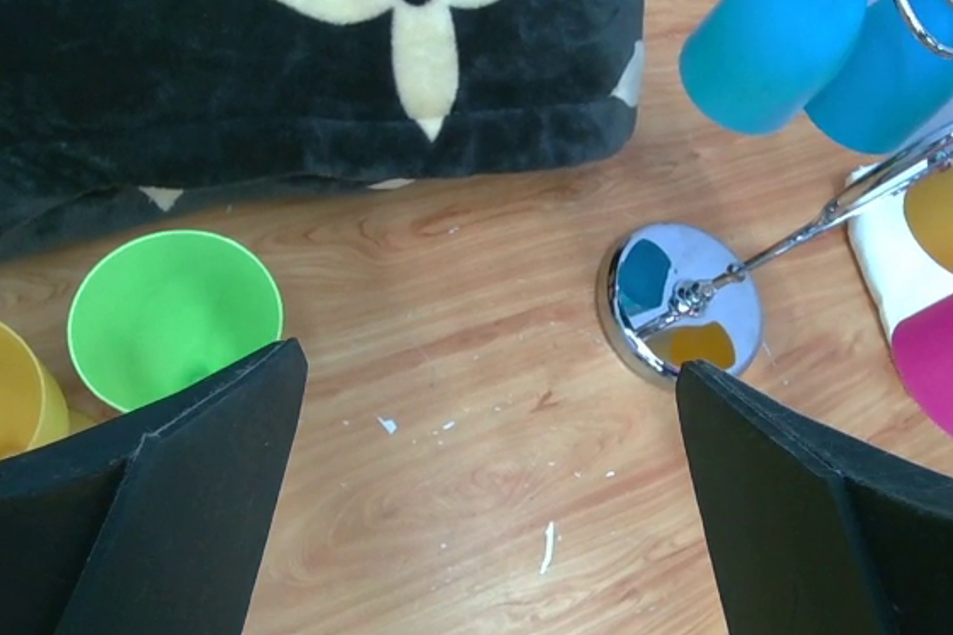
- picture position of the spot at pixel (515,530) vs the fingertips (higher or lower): Lower
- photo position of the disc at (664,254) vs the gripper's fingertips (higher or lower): Higher
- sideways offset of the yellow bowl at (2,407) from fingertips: Left: 24.3 cm
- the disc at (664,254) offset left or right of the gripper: Right: 13.5 cm
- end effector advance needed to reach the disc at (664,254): 29.1 cm
